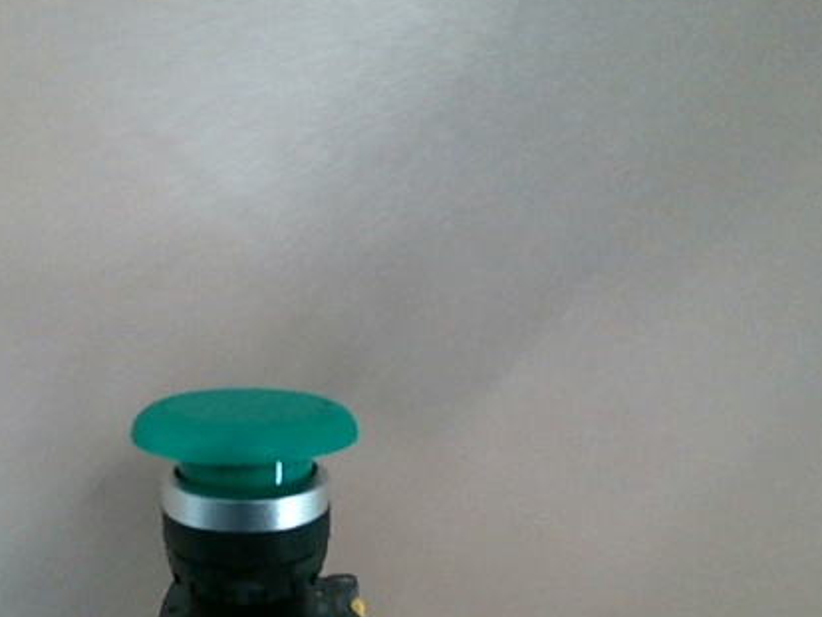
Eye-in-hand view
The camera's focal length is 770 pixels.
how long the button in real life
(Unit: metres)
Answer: 0.037 meters
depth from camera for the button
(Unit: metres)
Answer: 0.126 meters
